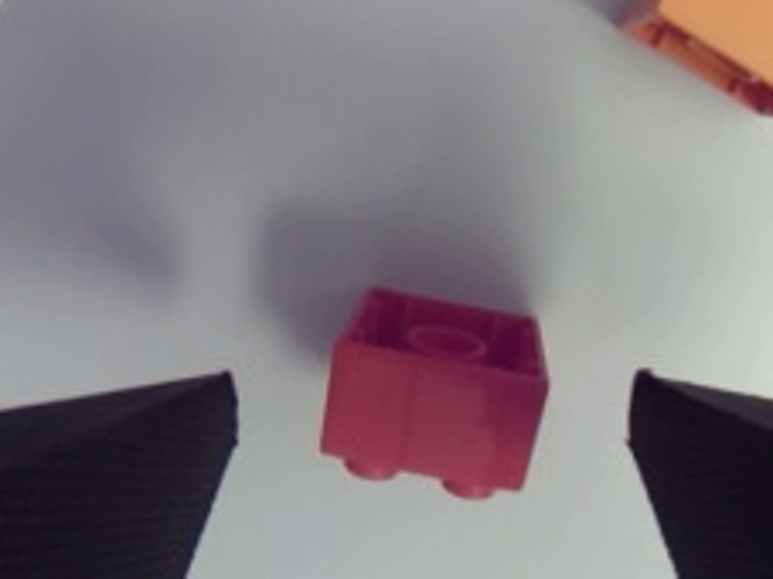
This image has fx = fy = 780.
Query: Suppose the picture is mirrored top-to-bottom. Is the small red brick seen at (437, 386) then to the right or left of the orange brick seen at (767, 5)?
Result: Left
Query: If this photo were printed on clear film and viewed from the front, would the small red brick seen at (437, 386) be on the right or left of the orange brick seen at (767, 5)?
Result: Left
